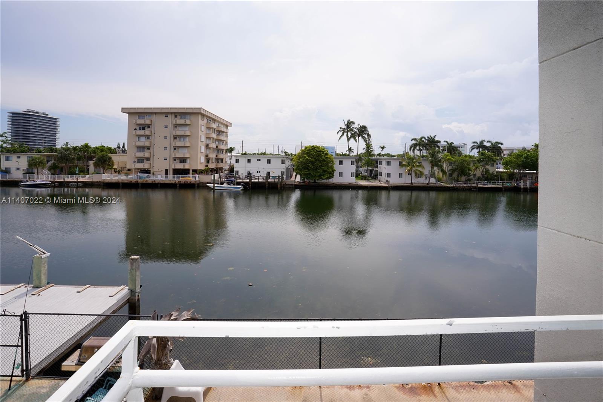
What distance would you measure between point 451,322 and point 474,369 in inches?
9.3

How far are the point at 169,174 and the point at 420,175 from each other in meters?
43.0

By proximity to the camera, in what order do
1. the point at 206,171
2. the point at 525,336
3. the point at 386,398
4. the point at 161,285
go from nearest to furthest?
the point at 386,398 < the point at 525,336 < the point at 161,285 < the point at 206,171

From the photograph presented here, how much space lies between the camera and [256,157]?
59.8 meters

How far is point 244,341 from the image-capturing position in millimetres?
9633

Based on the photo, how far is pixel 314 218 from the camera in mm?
30938

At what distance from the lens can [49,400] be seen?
1.05m

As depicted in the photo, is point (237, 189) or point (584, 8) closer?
point (584, 8)

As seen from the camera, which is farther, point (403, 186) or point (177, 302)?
point (403, 186)

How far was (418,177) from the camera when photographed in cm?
6144

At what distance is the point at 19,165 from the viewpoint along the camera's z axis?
62344mm

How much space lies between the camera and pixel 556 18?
2.46 meters

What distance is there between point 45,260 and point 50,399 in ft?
43.4

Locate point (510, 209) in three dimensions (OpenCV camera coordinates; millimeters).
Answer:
(22875, 927, 38469)

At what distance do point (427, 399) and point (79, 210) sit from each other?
119 feet

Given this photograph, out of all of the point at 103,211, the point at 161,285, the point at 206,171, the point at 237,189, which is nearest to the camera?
the point at 161,285

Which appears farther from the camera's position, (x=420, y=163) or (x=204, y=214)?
(x=420, y=163)

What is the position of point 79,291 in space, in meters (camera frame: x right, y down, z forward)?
(-7.07, 2.87, 11.20)

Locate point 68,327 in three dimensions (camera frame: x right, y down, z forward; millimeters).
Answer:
(-5730, 3094, 8641)

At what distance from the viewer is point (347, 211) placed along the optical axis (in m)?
35.0

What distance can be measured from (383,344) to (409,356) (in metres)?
0.78

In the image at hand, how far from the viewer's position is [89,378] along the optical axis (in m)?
1.21

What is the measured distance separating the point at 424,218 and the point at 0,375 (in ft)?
101
